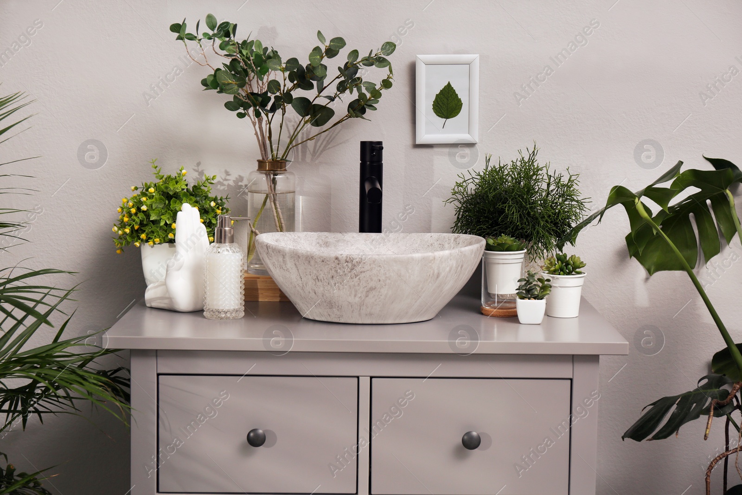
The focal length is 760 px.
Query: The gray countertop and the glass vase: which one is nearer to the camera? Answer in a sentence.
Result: In the comparison between the gray countertop and the glass vase, the closer to the camera is the gray countertop.
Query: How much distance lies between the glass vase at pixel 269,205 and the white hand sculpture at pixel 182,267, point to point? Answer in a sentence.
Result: The estimated distance from the white hand sculpture at pixel 182,267 to the glass vase at pixel 269,205 is 0.23 m.
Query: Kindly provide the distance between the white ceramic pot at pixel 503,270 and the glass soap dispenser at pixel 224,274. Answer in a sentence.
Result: The straight-line distance between the white ceramic pot at pixel 503,270 and the glass soap dispenser at pixel 224,274 is 0.51 m.
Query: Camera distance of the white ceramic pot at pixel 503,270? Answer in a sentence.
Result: Along the camera's viewing axis, the white ceramic pot at pixel 503,270 is 1.40 m out.
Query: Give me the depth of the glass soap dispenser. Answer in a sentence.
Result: The distance between the lens and the glass soap dispenser is 1.34 m.
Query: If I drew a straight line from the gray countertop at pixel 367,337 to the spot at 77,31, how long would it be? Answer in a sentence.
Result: The vector from the gray countertop at pixel 367,337 to the spot at 77,31 has a length of 0.95 m.
